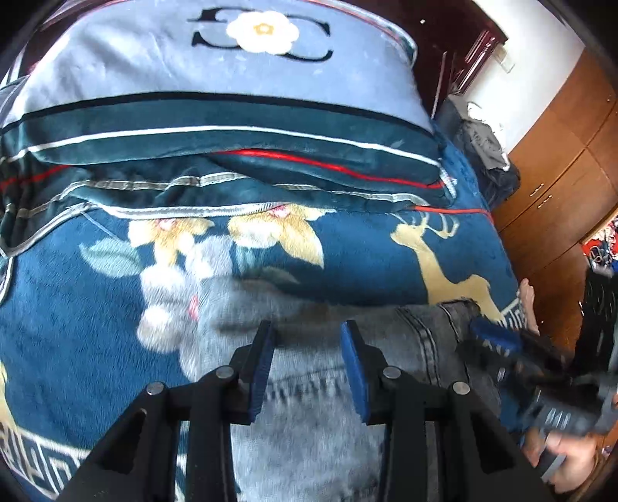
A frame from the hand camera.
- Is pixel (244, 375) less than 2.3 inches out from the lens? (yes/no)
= No.
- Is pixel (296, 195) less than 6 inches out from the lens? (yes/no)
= No.
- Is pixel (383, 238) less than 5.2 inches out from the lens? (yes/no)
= No.
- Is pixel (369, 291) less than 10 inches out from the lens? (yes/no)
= Yes.
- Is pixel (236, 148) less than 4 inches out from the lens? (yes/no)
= No.
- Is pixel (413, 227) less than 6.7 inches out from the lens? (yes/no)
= No.
